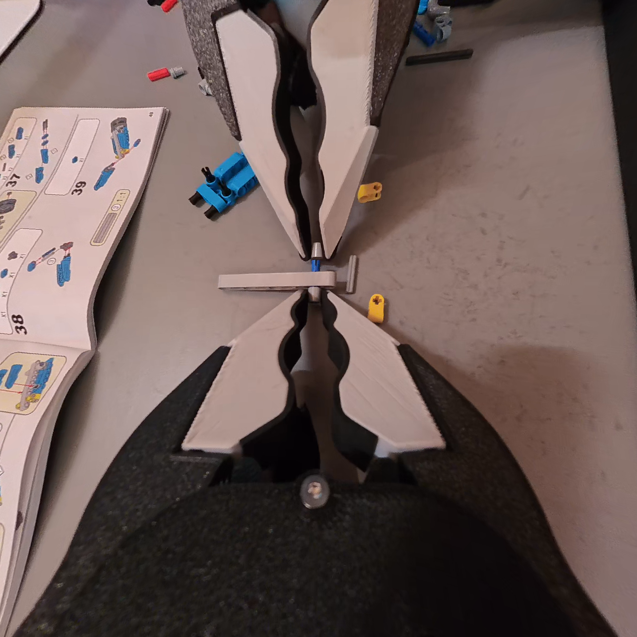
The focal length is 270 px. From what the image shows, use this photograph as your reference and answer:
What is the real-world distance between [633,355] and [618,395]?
24 mm

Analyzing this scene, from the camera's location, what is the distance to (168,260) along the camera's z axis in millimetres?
171

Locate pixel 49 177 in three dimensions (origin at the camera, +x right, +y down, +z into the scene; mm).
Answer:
(-191, -100, 190)

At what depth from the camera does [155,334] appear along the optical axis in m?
0.16

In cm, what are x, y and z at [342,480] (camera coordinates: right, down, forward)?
(1.2, 8.1, 13.3)

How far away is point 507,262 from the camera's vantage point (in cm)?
15.5

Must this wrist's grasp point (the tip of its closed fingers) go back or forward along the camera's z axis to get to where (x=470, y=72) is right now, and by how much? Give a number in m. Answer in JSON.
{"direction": "forward", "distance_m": 0.040}

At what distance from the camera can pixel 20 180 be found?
191mm

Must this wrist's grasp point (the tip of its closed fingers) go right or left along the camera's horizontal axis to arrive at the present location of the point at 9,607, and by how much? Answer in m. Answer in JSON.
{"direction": "left", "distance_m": 0.147}

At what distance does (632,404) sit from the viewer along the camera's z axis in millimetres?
132

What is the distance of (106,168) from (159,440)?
216mm

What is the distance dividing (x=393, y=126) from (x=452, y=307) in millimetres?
134

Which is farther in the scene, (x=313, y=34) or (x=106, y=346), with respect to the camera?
(x=106, y=346)

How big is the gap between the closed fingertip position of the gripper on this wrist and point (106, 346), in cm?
13.1

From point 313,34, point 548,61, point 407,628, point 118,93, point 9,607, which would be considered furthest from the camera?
point 118,93

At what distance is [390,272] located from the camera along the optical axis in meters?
0.16

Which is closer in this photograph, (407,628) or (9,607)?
(407,628)

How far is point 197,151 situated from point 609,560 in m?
0.32

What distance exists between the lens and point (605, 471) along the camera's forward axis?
0.13 m

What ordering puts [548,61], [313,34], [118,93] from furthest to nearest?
1. [118,93]
2. [548,61]
3. [313,34]

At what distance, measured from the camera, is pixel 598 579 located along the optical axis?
0.380 feet

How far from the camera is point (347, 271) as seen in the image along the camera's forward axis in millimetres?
161

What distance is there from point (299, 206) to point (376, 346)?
0.282 ft

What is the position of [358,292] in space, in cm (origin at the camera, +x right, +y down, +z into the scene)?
(2.4, -1.6, 15.8)

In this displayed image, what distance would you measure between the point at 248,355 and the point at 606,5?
349mm

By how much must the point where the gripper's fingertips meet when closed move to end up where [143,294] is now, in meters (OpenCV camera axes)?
(-0.109, -0.001, 0.014)

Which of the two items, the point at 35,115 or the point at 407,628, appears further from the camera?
the point at 35,115
